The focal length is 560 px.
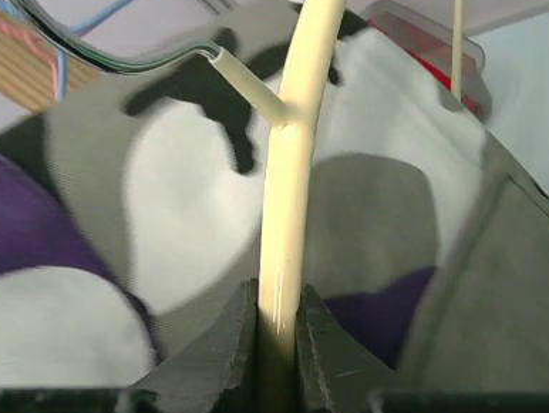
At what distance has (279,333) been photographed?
0.383 feet

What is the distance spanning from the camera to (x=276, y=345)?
11.6cm

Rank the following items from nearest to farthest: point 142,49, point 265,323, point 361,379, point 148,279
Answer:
point 361,379
point 265,323
point 148,279
point 142,49

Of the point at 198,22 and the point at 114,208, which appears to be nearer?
the point at 114,208

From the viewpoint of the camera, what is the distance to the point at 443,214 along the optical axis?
0.19 m

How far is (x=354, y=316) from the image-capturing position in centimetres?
16.0

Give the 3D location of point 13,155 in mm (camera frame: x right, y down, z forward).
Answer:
(-75, -14, 160)

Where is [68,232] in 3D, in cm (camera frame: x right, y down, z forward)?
(-5.6, 0.7, 15.2)

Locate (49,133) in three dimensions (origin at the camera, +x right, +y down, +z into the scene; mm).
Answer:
(-67, -22, 167)

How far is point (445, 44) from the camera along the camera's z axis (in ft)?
2.34

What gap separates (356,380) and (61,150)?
0.12m

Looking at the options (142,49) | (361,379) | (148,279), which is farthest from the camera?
(142,49)

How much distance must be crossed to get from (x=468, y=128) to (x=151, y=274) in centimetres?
13.6

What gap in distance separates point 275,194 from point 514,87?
0.66 metres

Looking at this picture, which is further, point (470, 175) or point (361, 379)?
point (470, 175)

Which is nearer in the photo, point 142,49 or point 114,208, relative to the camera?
point 114,208

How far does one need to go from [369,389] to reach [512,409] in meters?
0.05

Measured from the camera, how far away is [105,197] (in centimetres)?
16.0

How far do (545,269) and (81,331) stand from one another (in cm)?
15.9

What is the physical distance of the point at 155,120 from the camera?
0.581ft

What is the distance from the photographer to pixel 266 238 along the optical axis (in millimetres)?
124

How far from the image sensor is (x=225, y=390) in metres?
0.08

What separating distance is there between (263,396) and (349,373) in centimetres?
3.4
